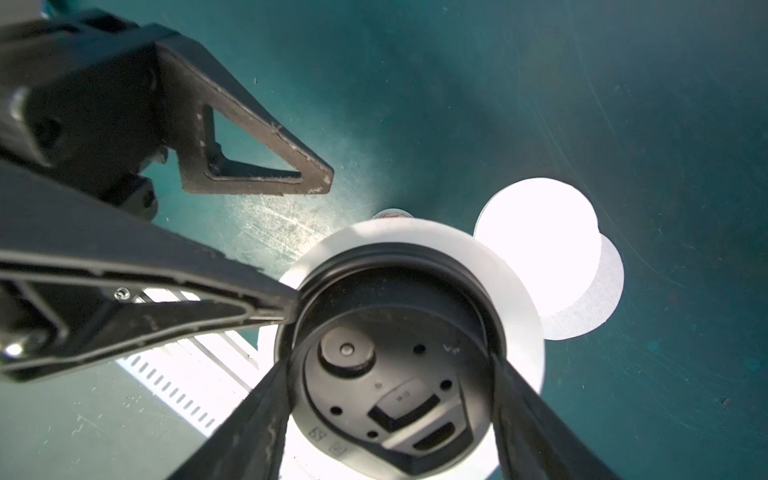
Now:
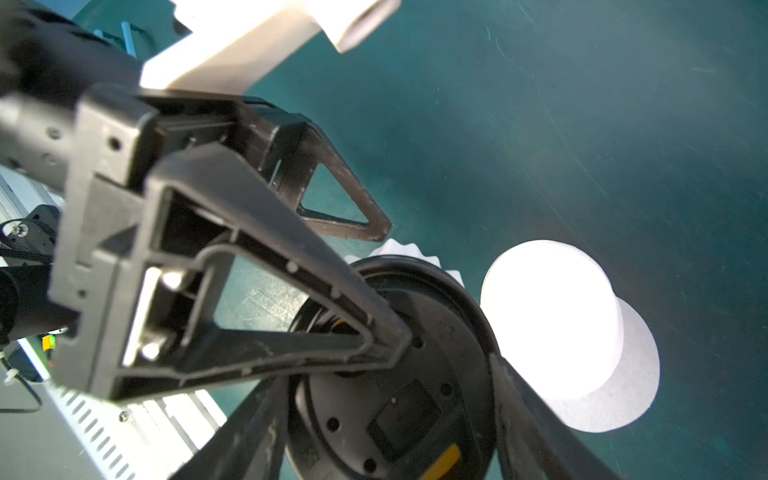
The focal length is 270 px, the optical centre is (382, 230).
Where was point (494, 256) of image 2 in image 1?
[491, 193]
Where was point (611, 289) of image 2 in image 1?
[596, 226]
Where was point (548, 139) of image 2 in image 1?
[565, 64]
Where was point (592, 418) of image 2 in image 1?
[556, 330]
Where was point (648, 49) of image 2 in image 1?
out of view
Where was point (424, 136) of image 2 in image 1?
[429, 55]
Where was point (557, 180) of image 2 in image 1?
[566, 113]
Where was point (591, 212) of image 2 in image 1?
[594, 149]
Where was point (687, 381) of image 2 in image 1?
[641, 302]
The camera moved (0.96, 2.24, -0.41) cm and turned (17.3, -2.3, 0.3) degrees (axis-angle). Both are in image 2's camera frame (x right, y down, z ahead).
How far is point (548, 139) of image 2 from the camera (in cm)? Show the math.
Same point in image 1: (565, 64)
Lens distortion: small, but non-square pixels can throw off triangulation
Depth by eye ≈ 27.9 cm
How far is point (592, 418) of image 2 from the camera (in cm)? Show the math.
Same point in image 1: (556, 330)
Lens distortion: small, but non-square pixels can throw off triangulation
Depth by eye ≈ 25.3 cm
